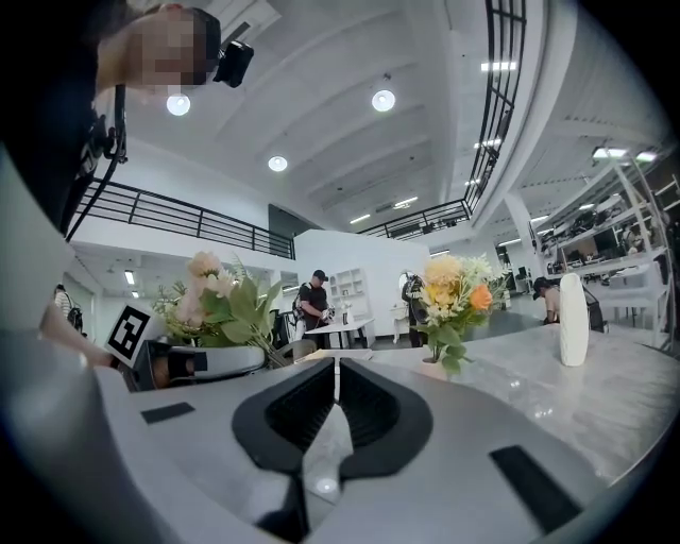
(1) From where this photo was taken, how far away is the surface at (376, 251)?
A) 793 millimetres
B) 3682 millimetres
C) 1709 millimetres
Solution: B) 3682 millimetres
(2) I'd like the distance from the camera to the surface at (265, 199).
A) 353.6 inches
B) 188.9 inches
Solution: B) 188.9 inches
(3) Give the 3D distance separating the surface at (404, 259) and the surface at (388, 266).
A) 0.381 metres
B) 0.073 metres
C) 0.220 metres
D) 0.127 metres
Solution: A) 0.381 metres
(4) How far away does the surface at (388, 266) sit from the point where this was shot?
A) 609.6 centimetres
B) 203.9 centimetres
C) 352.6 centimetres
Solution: C) 352.6 centimetres
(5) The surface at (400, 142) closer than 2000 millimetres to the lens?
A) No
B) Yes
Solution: A) No
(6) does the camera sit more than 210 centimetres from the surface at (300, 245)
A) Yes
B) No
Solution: A) Yes
